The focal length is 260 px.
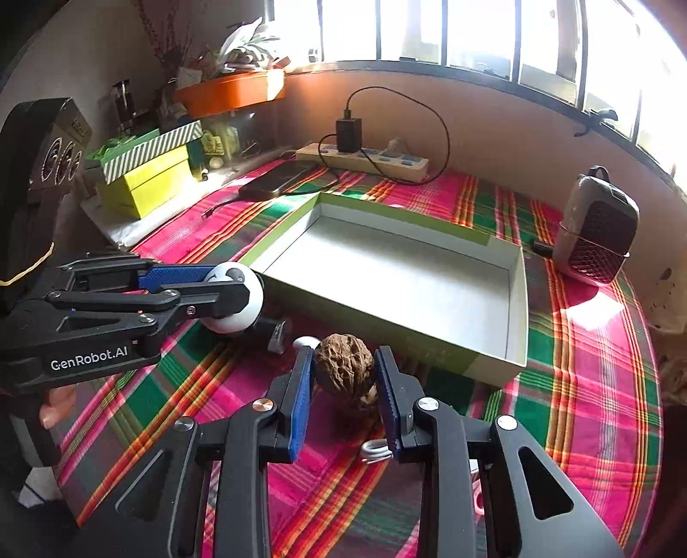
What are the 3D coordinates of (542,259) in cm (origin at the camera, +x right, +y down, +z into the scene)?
(26.4, -3.8, 27.3)

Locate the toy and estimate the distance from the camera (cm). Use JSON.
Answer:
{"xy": [258, 296], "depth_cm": 15.7}

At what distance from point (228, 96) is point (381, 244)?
44.4cm

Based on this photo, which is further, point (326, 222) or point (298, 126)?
point (298, 126)

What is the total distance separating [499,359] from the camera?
146 mm

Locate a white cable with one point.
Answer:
(374,451)

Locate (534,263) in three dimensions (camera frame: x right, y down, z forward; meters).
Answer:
(0.242, -0.031, 0.267)

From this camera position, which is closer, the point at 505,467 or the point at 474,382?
the point at 505,467

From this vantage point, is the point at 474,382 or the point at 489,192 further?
the point at 489,192

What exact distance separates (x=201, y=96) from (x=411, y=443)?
25.73 inches

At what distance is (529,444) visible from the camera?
0.05 metres

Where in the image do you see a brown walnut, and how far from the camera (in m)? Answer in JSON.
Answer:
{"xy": [344, 370], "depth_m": 0.102}

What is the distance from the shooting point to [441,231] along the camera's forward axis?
26.4 cm

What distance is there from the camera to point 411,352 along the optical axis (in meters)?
0.18

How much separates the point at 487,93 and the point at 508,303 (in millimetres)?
401

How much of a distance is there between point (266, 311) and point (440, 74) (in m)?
0.51

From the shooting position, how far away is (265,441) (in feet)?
0.21

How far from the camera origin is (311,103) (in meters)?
0.52

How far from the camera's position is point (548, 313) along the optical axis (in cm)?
21.2

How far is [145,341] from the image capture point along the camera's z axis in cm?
7.4
